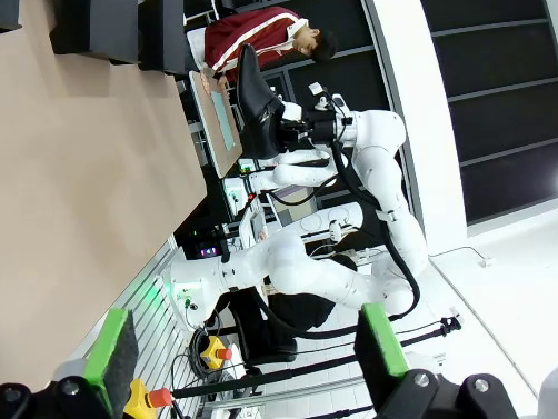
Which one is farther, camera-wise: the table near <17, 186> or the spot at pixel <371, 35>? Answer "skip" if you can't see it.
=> the spot at pixel <371, 35>
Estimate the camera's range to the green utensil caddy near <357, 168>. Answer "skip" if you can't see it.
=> skip
